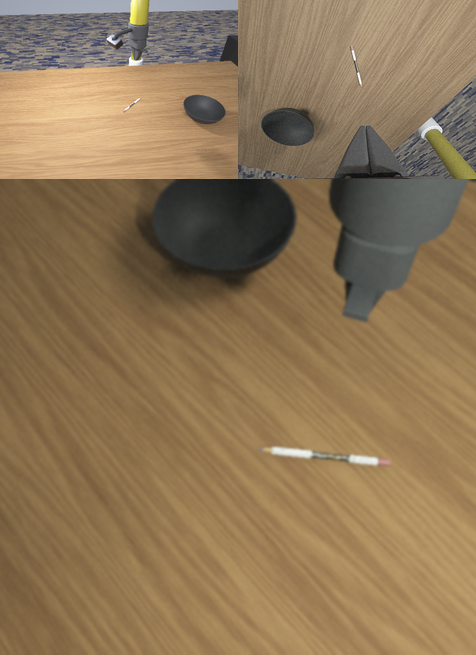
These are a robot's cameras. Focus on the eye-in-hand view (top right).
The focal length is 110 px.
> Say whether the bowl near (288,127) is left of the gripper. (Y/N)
Y
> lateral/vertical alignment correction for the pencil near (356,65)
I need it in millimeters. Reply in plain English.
Move 9 millimeters to the left and 21 millimeters up.
